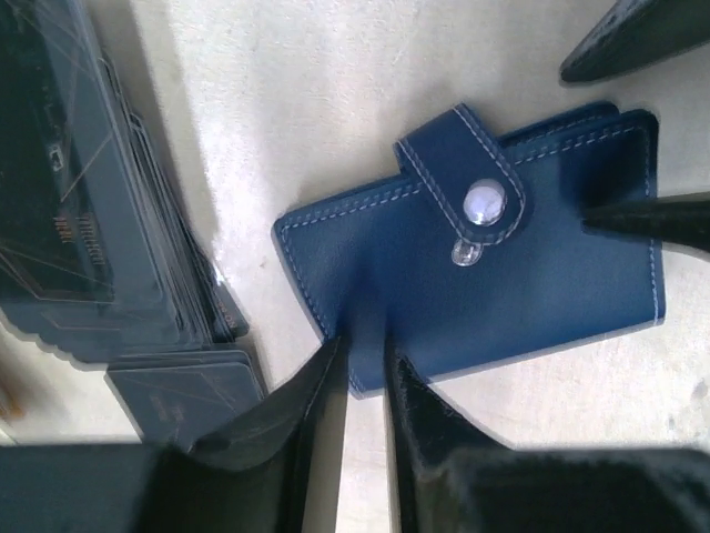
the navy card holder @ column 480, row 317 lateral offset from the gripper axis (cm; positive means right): 3.7
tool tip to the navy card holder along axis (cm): 0.8
